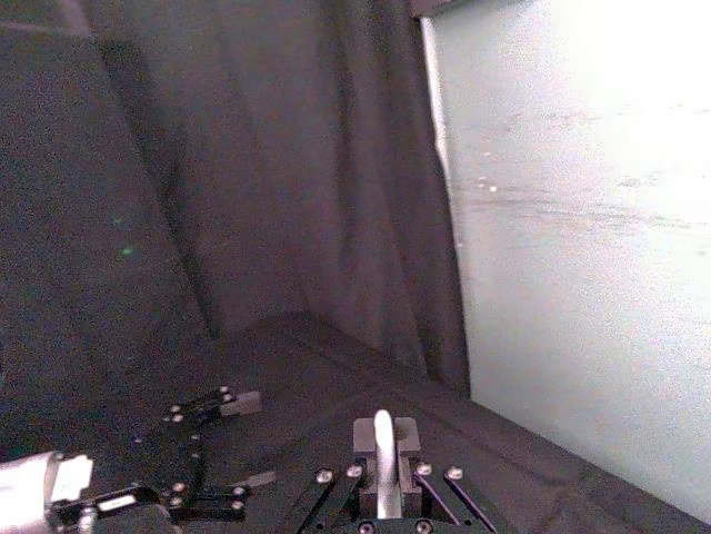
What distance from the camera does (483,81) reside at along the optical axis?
2.270 feet

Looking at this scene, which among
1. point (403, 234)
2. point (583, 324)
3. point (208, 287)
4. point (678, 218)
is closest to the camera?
point (678, 218)

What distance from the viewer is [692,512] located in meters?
0.651

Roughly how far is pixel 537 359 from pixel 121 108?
0.795 metres

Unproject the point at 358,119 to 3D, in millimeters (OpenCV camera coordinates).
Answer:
(5, -257, 761)

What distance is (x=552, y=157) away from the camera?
642 mm

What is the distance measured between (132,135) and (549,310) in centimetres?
71.7

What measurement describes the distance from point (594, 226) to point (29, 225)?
0.803 meters

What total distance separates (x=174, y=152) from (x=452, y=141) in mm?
471

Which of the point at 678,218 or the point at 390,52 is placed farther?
the point at 390,52

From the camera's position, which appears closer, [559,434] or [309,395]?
[309,395]

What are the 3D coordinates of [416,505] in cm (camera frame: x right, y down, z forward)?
(1.8, 7.1, 13.0)

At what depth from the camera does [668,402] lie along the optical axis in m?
0.623

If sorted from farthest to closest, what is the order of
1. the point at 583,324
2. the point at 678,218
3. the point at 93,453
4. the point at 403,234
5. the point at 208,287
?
1. the point at 403,234
2. the point at 208,287
3. the point at 583,324
4. the point at 678,218
5. the point at 93,453

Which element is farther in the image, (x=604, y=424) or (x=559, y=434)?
(x=559, y=434)

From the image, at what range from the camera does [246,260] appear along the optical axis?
78.6 cm

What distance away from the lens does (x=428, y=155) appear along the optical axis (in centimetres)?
77.4

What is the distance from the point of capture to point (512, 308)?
0.794 meters

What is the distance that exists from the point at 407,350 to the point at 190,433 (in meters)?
0.616

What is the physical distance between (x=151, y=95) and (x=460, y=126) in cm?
50.0

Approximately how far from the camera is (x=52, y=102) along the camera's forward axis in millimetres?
592

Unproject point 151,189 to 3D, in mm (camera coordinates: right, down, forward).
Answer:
(-319, -122, 682)

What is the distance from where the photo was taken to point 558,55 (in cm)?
58.7
